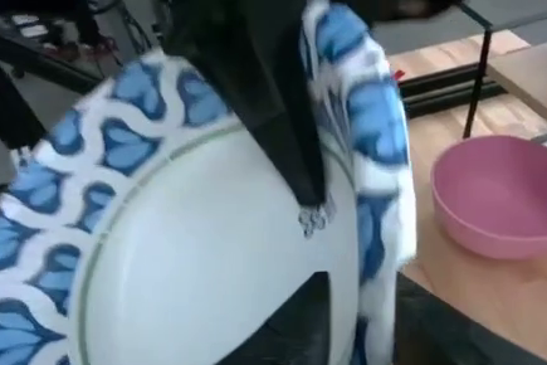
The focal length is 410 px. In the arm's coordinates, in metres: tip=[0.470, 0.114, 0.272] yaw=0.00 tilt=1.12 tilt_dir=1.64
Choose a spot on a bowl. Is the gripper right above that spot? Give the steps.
Bowl: at (509, 188)
Spot straight below the gripper: (367, 296)
Offset right in the picture ≈ 0.164 m
Offset up in the picture ≈ 0.287 m
Picture right, in the arm's axes = (cos(yaw), sin(yaw)) = (cos(0.00), sin(0.00)) = (1.000, 0.000)
Picture up, in the arm's axes = (-sin(yaw), cos(yaw)) = (0.000, 1.000)
Move = offset right × picture right + offset up × picture up = 0.164 × (1.000, 0.000) + 0.287 × (0.000, 1.000) = (0.164, 0.287) m
Goal = tip + move = (0.470, 0.114) + (0.164, 0.287) = (0.634, 0.401) m
Length of the move = √(0.164² + 0.287²) = 0.331 m
Lined up (within 0.02 m)? 0.331 ≥ 0.02, so no
